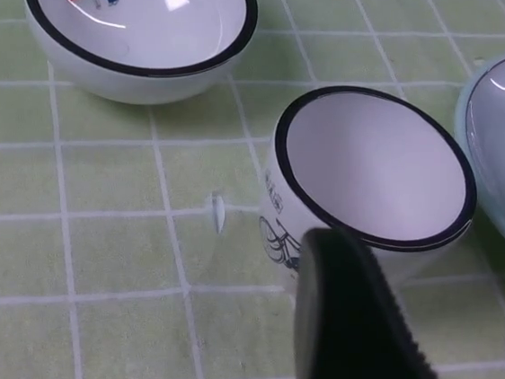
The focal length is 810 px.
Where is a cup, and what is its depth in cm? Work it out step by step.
Location: (369, 170)
Edge pixels: (265, 192), (472, 177)
Size in pixels = sqrt((472 - 265)^2 + (192 - 177)^2) = 208 px
Actual size: about 7.8 cm
Depth = focal length * actual size / size in pixels = 810 * 7.8 / 208 = 30.4 cm
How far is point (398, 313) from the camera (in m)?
0.095
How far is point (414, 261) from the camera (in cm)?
28.6
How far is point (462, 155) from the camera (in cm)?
31.2
